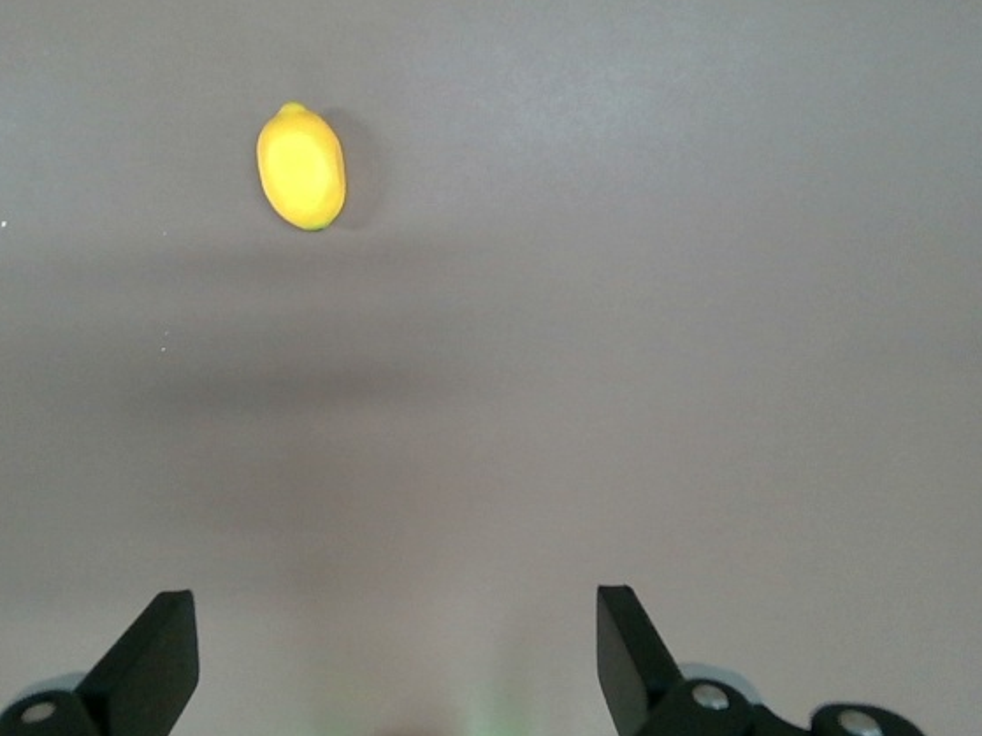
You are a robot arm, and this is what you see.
The lateral offset of the lemon at pixel column 299, row 146 from the gripper fingertips is 8.6 cm to the left.
In the gripper frame, the vertical correction needed to align with the lemon at pixel column 299, row 146 is 16.7 cm up.
The gripper's remaining advance to be level with the lemon at pixel column 299, row 146 is 33.4 cm.
